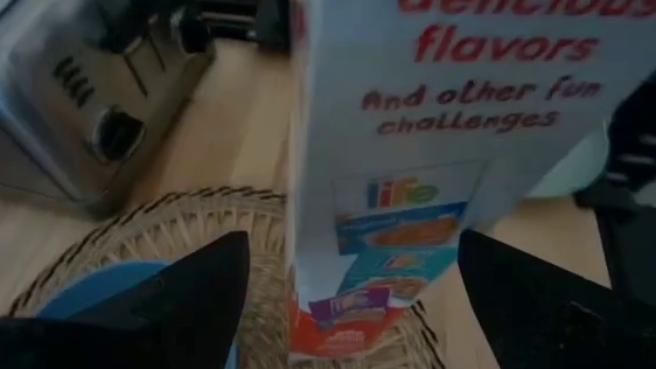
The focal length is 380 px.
Is the surface at 518,366 nearer than 200 mm to the camera or not? Return a boolean. -> true
the surface at 232,257 or the surface at 29,126 nearer to camera -> the surface at 232,257
What's the depth to the surface at 492,340? [mm] No need to be exact. -> 91 mm
